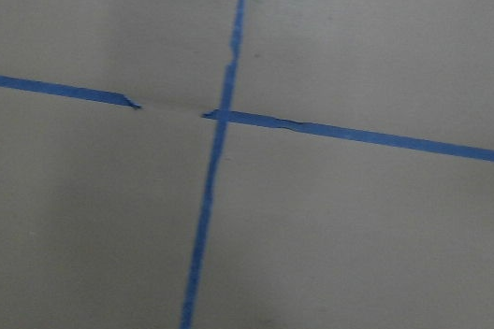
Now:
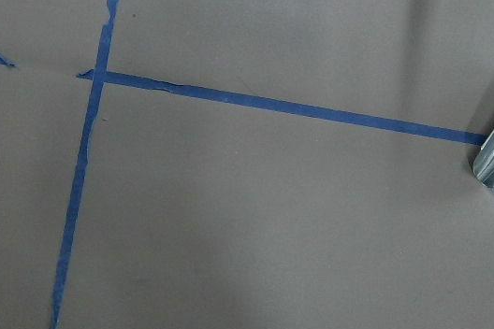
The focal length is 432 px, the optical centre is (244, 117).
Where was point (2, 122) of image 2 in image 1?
[128, 162]
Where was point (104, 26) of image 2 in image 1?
[227, 66]
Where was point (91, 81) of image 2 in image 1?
[215, 121]
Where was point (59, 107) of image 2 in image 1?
[184, 147]
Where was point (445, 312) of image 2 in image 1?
out of view
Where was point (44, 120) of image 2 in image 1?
[170, 159]
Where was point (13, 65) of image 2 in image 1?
[139, 107]
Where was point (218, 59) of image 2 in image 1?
[340, 97]
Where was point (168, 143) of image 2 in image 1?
[293, 181]
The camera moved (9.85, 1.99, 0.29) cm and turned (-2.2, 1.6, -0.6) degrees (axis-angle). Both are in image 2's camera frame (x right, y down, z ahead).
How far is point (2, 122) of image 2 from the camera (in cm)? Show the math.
In image 1: (128, 162)
Lens distortion: small
Corrected for the turn = (128, 162) rotated by (2.2, -1.6, 0.6) degrees = (115, 144)
Shift in x = 115 - 2 = 113 px
Pixels from centre = 115 - 244 = -129 px
Depth = (focal length * move right - pixels from centre * move ahead) / shift = (432 * 9.85 - (-129) * 0.29) / 113 = (4255.2 - (-37.41)) / 113 = 4292.61 / 113 = 38.0 cm
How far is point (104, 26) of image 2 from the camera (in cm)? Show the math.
In image 1: (227, 66)
Lens distortion: small
Corrected for the turn = (227, 66) rotated by (2.2, -1.6, 0.6) degrees = (215, 49)
Shift in x = 215 - 104 = 111 px
Pixels from centre = 215 - 244 = -29 px
Depth = (focal length * move right - pixels from centre * move ahead) / shift = (432 * 9.85 - (-29) * 0.29) / 111 = (4255.2 - (-8.41)) / 111 = 4263.61 / 111 = 38.4 cm
